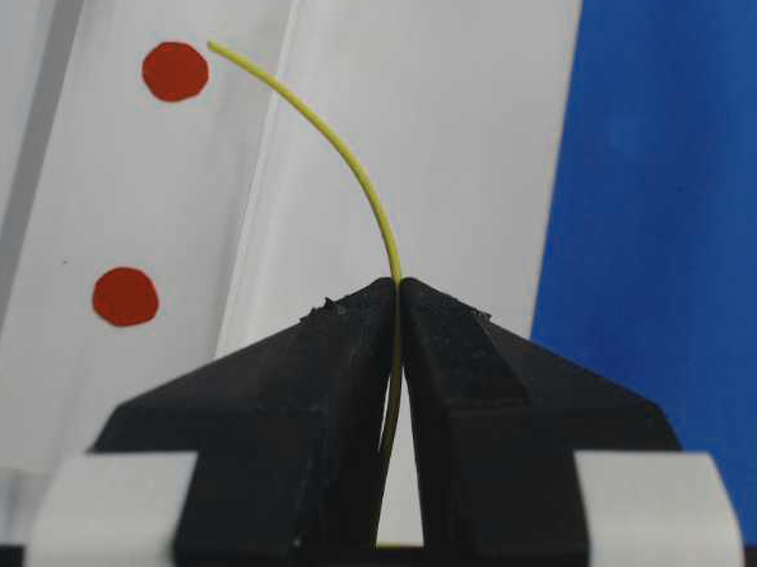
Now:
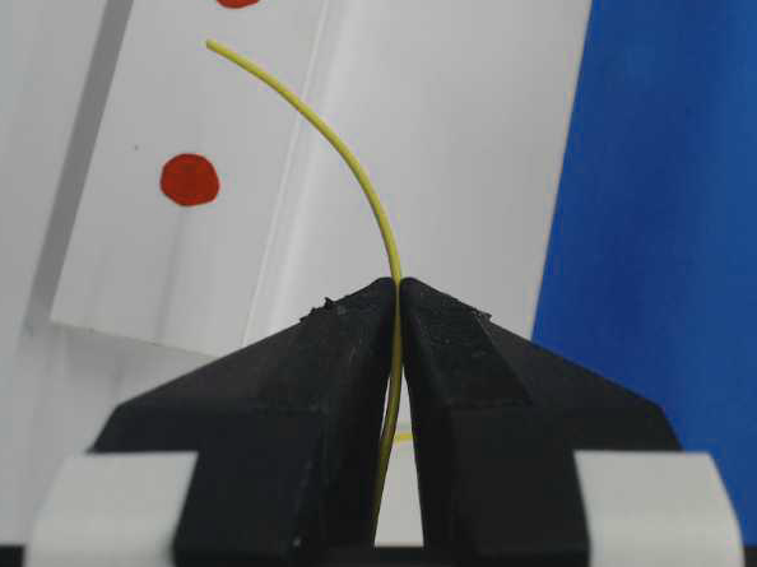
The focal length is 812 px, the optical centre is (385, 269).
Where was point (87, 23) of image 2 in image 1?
[13, 115]
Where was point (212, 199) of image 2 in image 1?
[151, 317]
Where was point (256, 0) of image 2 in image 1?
[197, 92]
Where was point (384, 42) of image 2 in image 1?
[344, 127]
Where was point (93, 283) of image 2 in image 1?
[20, 416]
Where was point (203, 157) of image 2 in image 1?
[139, 270]
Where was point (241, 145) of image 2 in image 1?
[182, 256]
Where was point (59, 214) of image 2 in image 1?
out of view
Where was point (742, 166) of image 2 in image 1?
[740, 251]
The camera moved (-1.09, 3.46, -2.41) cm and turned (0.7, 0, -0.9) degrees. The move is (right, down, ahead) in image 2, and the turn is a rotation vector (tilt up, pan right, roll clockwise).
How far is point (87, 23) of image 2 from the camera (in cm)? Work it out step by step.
Match in image 1: (13, 115)
Lens distortion: small
With the camera's turn undone = (13, 115) rotated by (-0.7, 0, 0.9) degrees = (16, 119)
Parallax in y = 119 - 23 = 96 px
Pixels from centre = 119 - 269 = -150 px
Depth = (focal length * move down - pixels from centre * move ahead) / parallax = (812 * 3.46 - (-150) * (-2.41)) / 96 = (2809.52 - 361.5) / 96 = 2448.02 / 96 = 25.5 cm
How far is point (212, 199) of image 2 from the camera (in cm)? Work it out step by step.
Match in image 1: (151, 317)
Lens distortion: small
With the camera's turn undone = (151, 317) rotated by (-0.7, 0, 0.9) degrees = (150, 323)
Parallax in y = 323 - 199 = 124 px
Pixels from centre = 323 - 269 = 54 px
Depth = (focal length * move down - pixels from centre * move ahead) / parallax = (812 * 3.46 - 54 * (-2.41)) / 124 = (2809.52 - (-130.14)) / 124 = 2939.66 / 124 = 23.7 cm
